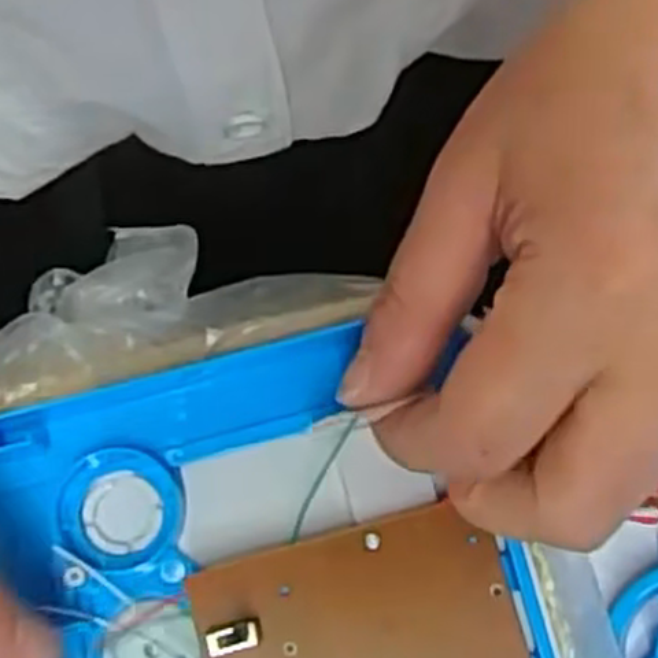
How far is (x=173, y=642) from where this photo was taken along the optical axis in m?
0.262

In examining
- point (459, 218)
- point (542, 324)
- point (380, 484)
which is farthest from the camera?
point (380, 484)

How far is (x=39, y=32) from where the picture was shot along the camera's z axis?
24.3 centimetres

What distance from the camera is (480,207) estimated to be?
233 mm

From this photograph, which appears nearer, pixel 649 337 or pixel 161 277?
pixel 649 337

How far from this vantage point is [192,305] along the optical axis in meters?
0.280

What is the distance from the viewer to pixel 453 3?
0.292 m

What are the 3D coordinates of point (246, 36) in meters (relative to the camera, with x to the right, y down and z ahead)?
(-0.018, -0.066, 0.250)

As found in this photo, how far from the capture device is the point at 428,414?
221mm

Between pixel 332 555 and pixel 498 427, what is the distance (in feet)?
0.221

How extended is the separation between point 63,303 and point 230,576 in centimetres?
9.0

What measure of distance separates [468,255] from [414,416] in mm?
37

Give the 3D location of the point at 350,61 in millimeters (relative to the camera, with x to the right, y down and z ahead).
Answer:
(6, -69, 285)

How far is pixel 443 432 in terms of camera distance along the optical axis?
0.717 feet

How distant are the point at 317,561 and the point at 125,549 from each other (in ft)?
0.166

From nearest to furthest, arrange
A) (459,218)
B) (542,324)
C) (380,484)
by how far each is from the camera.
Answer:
1. (542,324)
2. (459,218)
3. (380,484)

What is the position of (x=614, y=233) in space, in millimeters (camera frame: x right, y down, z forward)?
(54, -18, 203)

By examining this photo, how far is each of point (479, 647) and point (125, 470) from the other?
0.322 ft

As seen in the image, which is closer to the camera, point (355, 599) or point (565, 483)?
point (565, 483)

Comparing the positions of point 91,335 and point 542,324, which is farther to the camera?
point 91,335

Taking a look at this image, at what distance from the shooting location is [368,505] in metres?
0.268

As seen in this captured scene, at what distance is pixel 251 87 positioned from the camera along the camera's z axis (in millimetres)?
264

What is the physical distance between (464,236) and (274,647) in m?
0.106
